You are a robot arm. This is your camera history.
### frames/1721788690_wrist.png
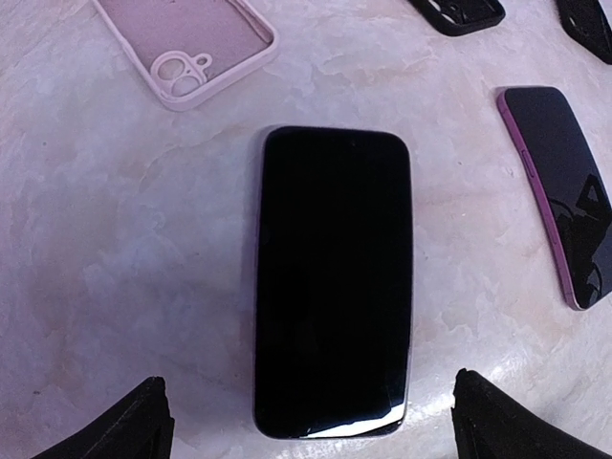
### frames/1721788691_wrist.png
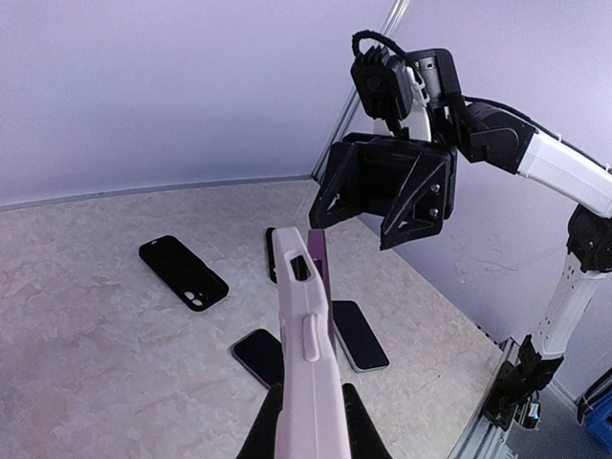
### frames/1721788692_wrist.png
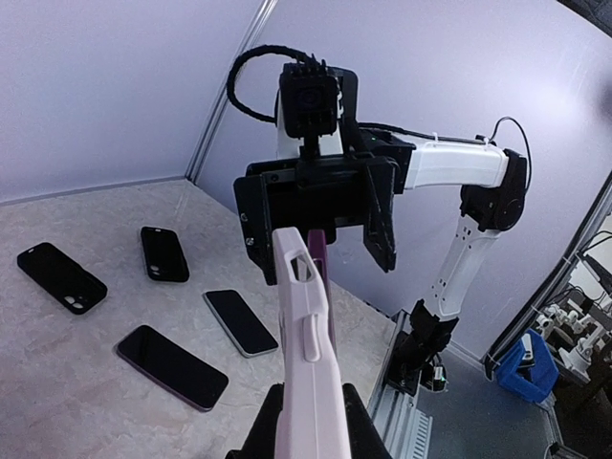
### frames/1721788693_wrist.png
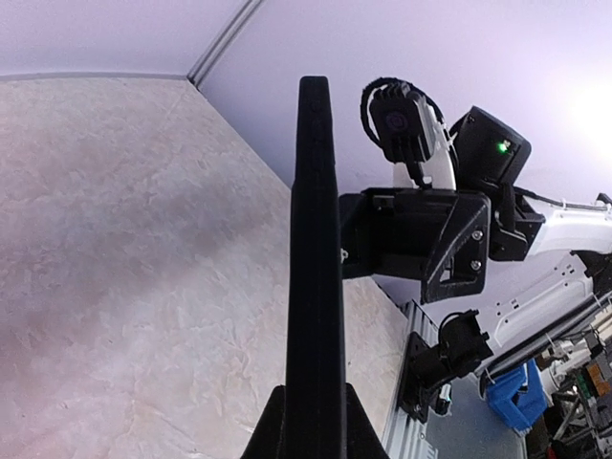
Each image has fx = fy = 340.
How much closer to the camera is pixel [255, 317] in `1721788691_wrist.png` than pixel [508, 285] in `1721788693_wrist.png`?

6.2 inches

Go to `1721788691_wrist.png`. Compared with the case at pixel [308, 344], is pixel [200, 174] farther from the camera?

Yes

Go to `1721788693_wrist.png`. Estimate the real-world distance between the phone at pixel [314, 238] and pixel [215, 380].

11.1 inches

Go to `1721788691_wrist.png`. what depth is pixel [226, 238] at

24.3 inches

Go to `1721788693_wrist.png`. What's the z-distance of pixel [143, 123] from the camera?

18.6 inches

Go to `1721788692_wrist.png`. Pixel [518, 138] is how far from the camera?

26.2 inches

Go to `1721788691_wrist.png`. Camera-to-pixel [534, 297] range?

26.8 inches

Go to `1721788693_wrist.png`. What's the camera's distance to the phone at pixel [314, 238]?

2.9 inches

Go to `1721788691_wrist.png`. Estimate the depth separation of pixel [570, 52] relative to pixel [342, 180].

10.3 inches

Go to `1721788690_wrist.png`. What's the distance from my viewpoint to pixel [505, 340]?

6.1 inches

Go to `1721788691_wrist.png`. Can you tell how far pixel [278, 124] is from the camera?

32.1 inches

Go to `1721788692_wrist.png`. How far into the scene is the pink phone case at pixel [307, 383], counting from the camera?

2.6 inches

